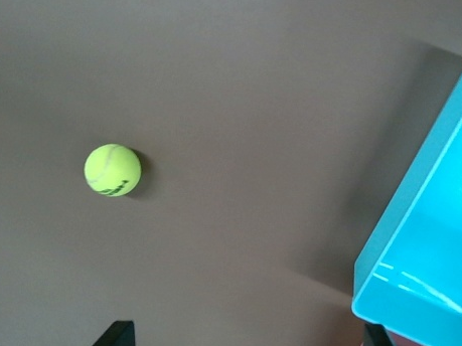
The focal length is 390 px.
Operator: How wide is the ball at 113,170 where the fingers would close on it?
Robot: 6.6 centimetres
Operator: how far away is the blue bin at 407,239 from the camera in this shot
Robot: 51.4 centimetres
